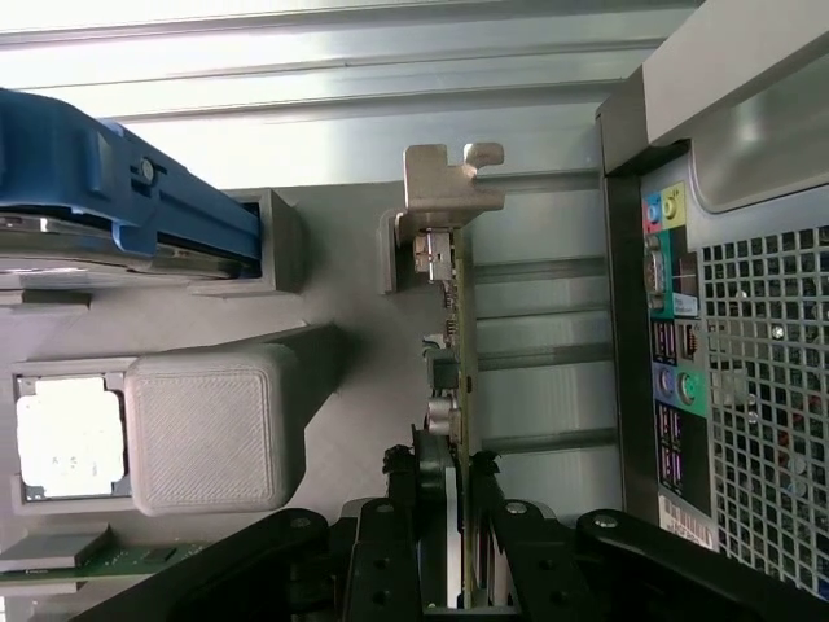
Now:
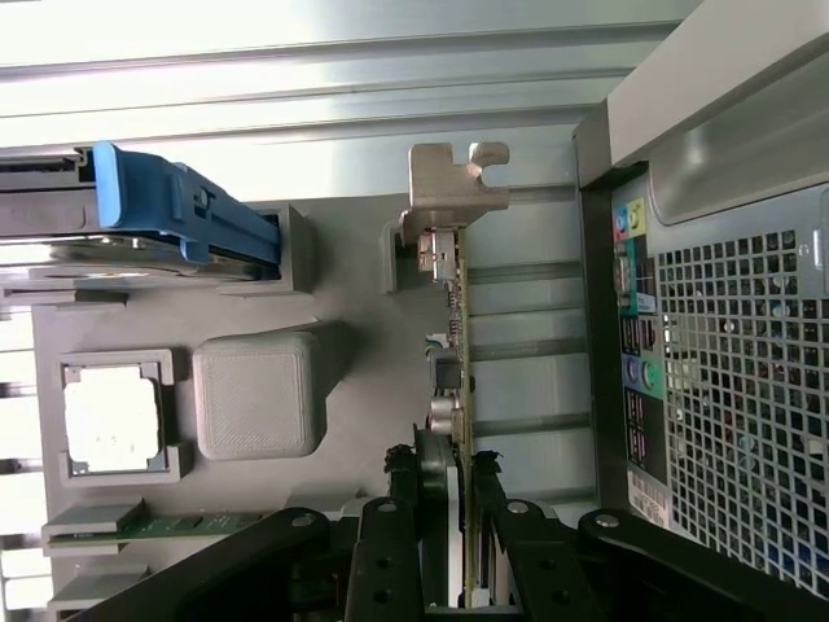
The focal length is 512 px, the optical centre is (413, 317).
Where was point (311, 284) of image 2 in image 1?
[298, 283]
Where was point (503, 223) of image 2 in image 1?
[515, 214]
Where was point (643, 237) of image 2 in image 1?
[681, 229]
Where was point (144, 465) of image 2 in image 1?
[108, 490]
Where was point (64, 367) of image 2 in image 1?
[16, 378]
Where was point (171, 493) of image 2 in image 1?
[140, 519]
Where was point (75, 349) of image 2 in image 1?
[31, 357]
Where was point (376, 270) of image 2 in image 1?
[373, 267]
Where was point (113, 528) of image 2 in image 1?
[71, 563]
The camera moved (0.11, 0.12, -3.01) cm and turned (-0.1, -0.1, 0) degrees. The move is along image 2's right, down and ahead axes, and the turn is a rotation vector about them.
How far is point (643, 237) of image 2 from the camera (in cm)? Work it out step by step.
In image 1: (681, 229)
Lens distortion: small
With the camera's turn undone = (681, 229) rotated by (0.1, 0.1, 0) degrees = (682, 228)
Disparity in x = 682 - 643 = 39 px
Pixels from centre = 682 - 413 = 269 px
Depth = (focal length * move right - pixels from centre * move ahead) / disparity = (512 * 0.11 - 269 * (-3.01)) / 39 = (56.32 - (-809.69)) / 39 = 866.01 / 39 = 22.2 cm
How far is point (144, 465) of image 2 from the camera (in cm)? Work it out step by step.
In image 1: (108, 490)
Lens distortion: small
With the camera's turn undone = (108, 490) rotated by (0.1, 0.1, 0) degrees = (109, 489)
Disparity in x = 109 - 144 = -35 px
Pixels from centre = 109 - 413 = -304 px
Depth = (focal length * move right - pixels from centre * move ahead) / disparity = (512 * 0.11 - (-304) * (-3.01)) / (-35) = (56.32 - 915.04) / (-35) = -858.72 / (-35) = 24.5 cm
